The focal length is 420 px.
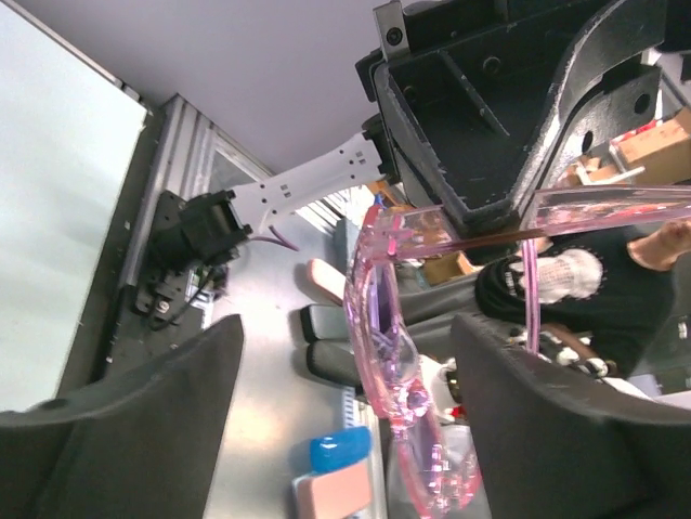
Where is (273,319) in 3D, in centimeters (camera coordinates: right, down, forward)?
(-12.5, 10.4, 73.8)

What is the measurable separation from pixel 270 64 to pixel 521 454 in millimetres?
746

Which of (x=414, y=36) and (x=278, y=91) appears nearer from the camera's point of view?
(x=414, y=36)

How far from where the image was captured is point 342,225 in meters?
1.03

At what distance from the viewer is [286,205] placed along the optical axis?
1.729 ft

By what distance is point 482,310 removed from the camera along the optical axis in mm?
1641

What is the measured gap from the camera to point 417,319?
181.7cm

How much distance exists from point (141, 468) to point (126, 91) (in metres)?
0.74

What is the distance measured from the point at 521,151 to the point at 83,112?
25.33 inches

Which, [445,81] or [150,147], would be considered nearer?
[445,81]

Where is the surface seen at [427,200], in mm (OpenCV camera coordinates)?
(24, -17, 123)

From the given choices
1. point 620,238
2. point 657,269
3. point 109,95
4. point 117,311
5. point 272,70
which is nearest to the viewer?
point 117,311

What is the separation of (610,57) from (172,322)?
54.9 centimetres

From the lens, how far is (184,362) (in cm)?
9.8

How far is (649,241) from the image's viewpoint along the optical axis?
135.1 centimetres

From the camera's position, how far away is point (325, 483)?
2.125ft

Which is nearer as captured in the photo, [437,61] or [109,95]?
[437,61]

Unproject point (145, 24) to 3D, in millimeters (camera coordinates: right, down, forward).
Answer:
(-302, -356, 639)

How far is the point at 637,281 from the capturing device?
1.39m

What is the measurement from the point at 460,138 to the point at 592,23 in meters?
0.06

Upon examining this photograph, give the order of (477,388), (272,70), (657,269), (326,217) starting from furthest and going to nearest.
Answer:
(657,269), (326,217), (272,70), (477,388)

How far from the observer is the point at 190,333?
1.916ft

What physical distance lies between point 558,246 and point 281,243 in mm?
1280
